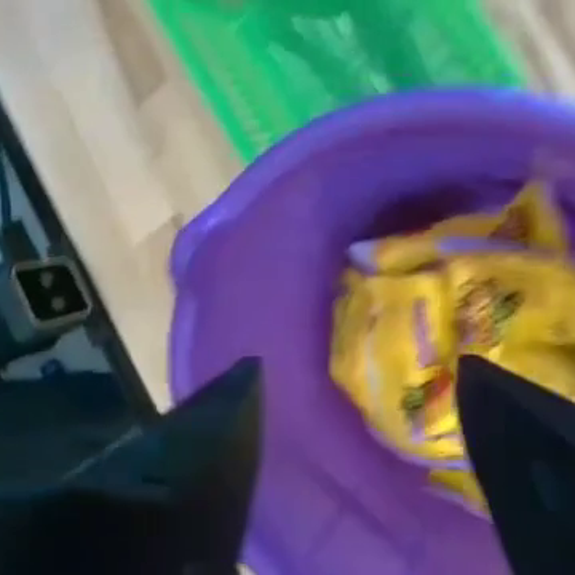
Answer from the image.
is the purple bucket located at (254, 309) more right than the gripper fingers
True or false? false
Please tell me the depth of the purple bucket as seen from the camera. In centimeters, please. 18.0 centimetres or so.
